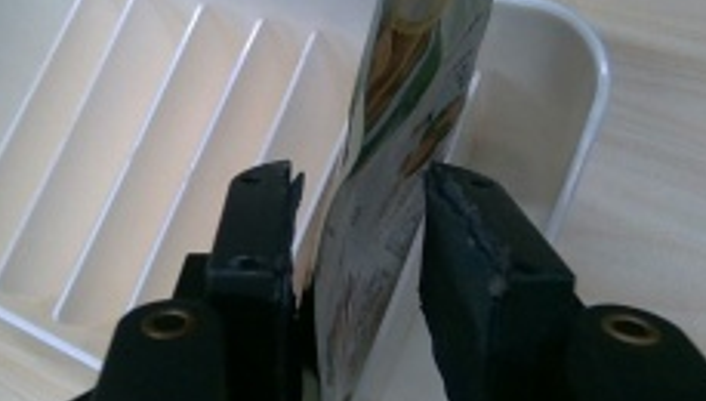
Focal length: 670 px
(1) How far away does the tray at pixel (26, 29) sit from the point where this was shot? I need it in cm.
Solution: 25.6
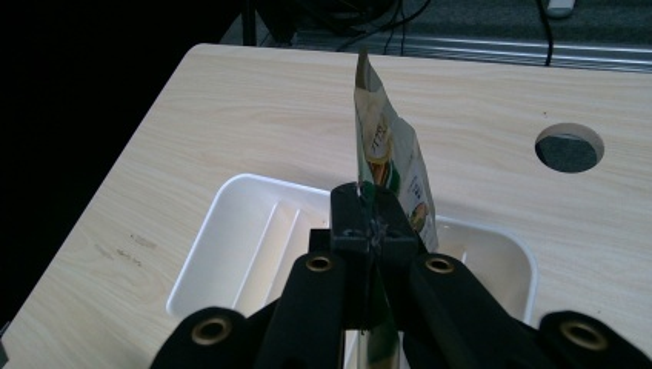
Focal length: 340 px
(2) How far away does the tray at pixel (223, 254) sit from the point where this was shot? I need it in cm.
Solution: 28.4
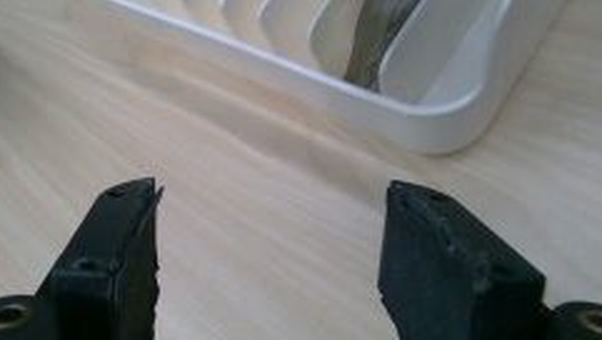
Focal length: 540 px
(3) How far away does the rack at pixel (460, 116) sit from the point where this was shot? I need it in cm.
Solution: 19.9
